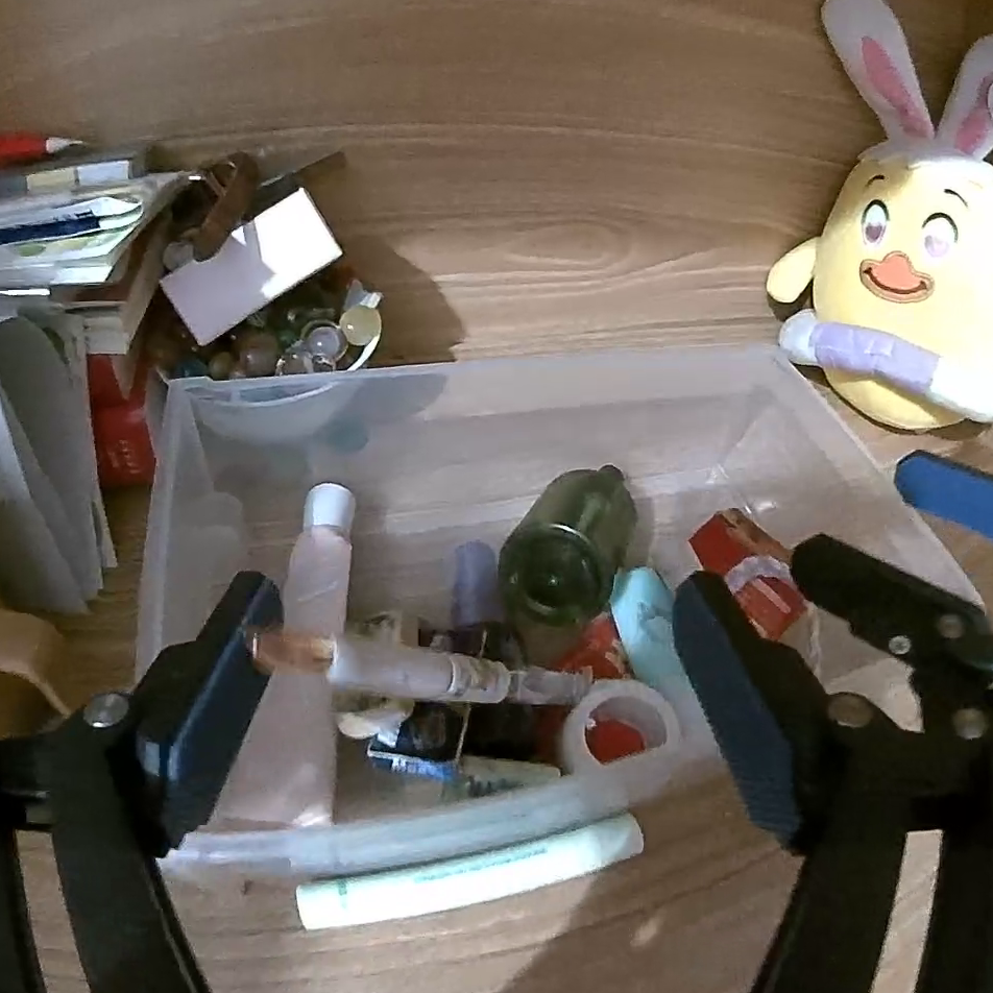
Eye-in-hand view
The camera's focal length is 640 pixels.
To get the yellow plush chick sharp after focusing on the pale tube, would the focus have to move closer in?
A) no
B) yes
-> A) no
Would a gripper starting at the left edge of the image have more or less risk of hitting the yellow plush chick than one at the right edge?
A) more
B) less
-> B) less
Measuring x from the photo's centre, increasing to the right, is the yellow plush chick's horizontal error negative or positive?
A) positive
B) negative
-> A) positive
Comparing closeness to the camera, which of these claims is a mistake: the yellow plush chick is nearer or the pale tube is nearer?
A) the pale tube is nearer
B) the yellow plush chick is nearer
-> B) the yellow plush chick is nearer
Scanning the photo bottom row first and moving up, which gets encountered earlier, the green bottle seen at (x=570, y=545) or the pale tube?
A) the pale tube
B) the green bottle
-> A) the pale tube
